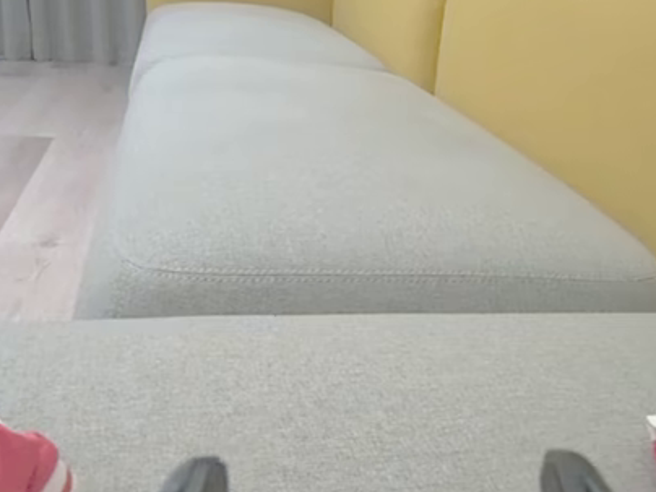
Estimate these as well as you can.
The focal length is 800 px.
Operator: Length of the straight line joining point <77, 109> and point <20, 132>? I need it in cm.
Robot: 37.0 centimetres.
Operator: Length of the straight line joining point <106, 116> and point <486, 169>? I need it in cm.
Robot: 200.6 centimetres.
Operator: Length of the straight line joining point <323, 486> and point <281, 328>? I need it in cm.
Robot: 16.4 centimetres.
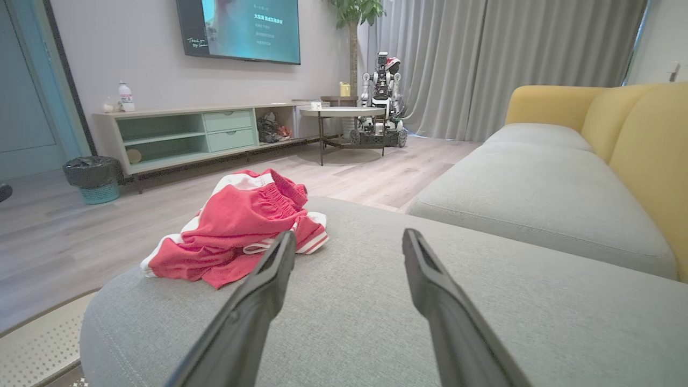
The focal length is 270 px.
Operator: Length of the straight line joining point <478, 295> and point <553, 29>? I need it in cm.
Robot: 370.1 centimetres.
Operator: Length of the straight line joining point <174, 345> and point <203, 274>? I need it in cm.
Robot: 9.8 centimetres.
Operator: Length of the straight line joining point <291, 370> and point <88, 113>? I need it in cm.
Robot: 227.3 centimetres.
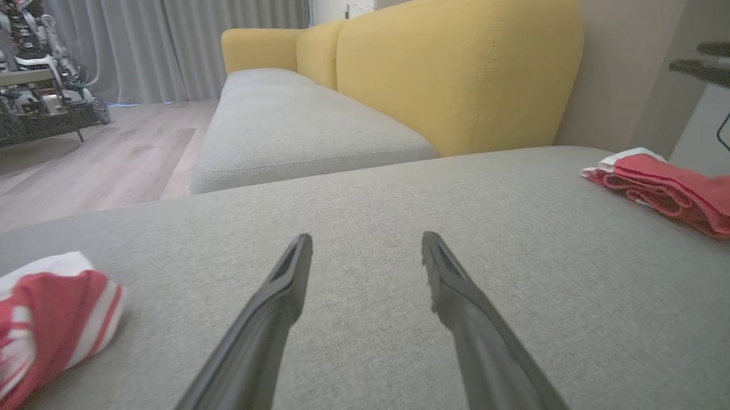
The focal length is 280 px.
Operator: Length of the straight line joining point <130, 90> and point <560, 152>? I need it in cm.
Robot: 387.1 centimetres.
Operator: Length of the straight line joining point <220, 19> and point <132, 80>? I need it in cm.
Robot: 114.9 centimetres.
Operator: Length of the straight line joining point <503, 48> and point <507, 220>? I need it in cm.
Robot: 45.2 centimetres.
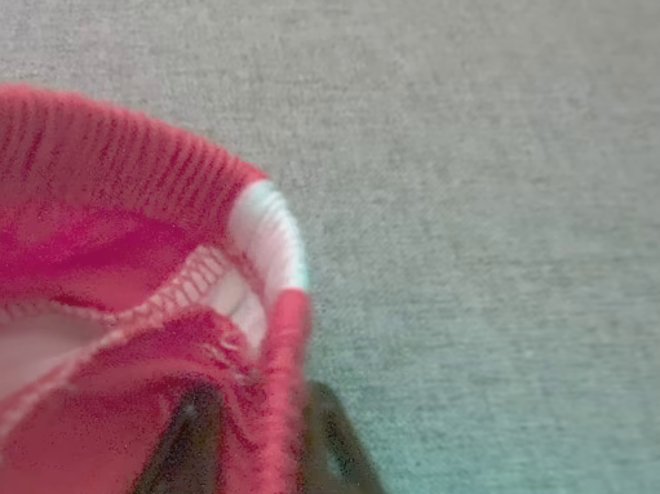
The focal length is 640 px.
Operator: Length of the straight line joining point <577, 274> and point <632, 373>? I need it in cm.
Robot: 2.6 centimetres.
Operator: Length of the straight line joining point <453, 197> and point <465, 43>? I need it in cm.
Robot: 6.2 centimetres.
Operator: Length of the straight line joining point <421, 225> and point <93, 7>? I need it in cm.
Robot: 12.4 centimetres.
